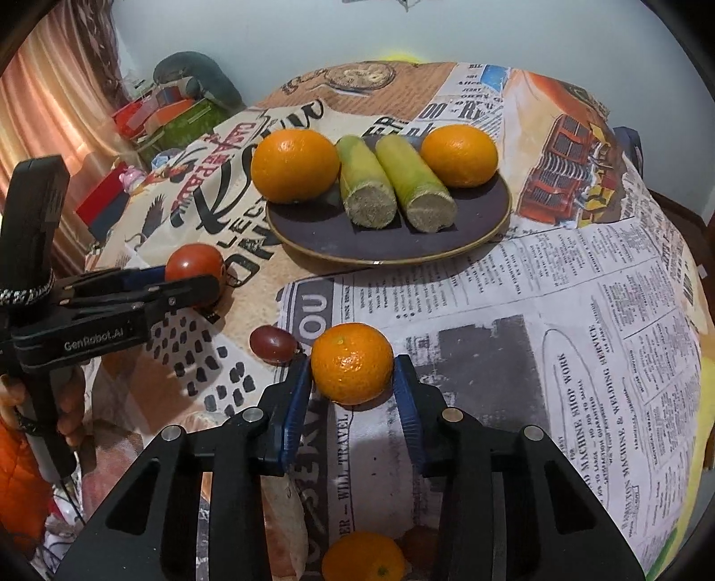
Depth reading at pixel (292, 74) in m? Approximately 1.029 meters
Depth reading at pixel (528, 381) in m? Approximately 0.116 meters
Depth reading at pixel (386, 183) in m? Approximately 0.169 meters
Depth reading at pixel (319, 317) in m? Approximately 0.163 meters
